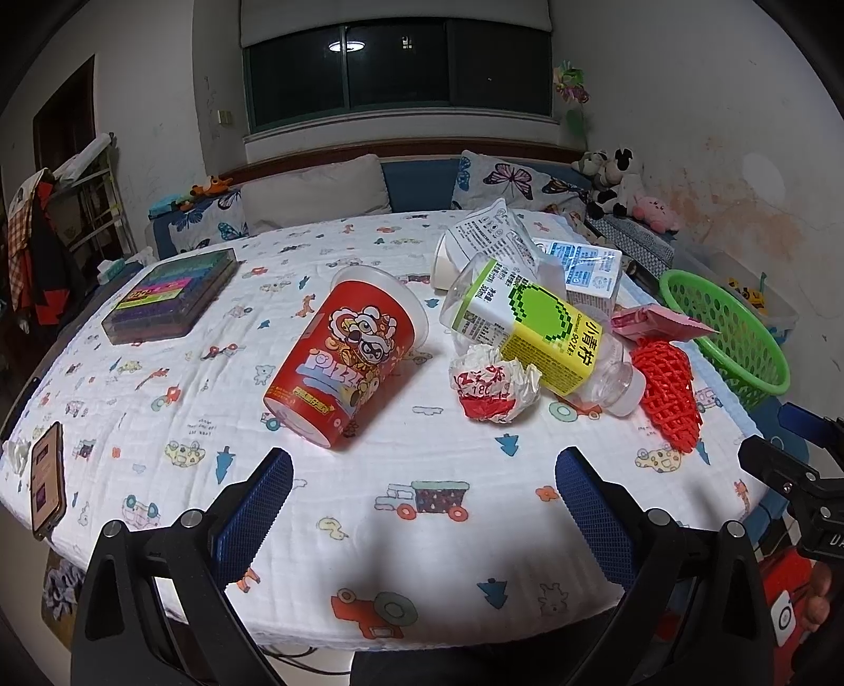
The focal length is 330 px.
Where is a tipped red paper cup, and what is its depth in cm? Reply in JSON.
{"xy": [346, 359], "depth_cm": 20.4}
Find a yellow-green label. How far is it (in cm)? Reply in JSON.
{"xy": [538, 330], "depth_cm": 20.4}
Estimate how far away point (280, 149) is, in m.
1.62
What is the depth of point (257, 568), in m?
0.15
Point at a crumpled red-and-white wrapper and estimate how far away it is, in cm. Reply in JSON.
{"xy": [494, 382], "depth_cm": 20.3}
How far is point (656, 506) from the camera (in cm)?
16.2
